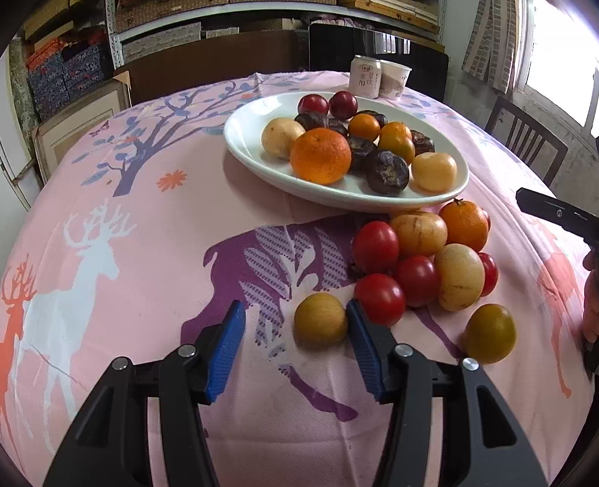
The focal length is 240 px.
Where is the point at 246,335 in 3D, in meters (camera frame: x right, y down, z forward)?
(-0.029, 0.050, 0.119)

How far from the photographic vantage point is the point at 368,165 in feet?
0.567

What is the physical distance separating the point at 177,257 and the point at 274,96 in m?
0.243

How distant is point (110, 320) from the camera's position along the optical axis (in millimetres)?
112

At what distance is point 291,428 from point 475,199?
26.7cm

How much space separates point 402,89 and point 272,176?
17.69 inches

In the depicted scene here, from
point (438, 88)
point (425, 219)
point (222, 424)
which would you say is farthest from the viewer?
point (438, 88)

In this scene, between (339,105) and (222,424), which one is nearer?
(222,424)

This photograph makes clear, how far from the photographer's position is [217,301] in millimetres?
131

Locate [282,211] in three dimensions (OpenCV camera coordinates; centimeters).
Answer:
(-1.3, -2.4, 17.8)

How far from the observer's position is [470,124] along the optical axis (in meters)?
0.359

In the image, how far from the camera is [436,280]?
4.59 inches

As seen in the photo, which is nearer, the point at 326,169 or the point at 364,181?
the point at 326,169

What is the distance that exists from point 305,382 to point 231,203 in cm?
14.1

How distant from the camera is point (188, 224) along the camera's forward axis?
167 millimetres

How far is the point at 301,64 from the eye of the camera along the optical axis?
93.3cm

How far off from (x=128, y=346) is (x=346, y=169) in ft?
0.637

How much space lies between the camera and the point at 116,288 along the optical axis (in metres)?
0.127

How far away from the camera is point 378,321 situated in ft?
0.361

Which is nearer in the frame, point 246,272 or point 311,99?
point 246,272

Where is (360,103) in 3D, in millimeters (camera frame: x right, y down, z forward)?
(91, -207, 296)

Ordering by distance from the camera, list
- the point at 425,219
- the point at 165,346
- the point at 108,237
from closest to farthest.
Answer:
1. the point at 165,346
2. the point at 425,219
3. the point at 108,237

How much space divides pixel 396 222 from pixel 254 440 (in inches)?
5.77
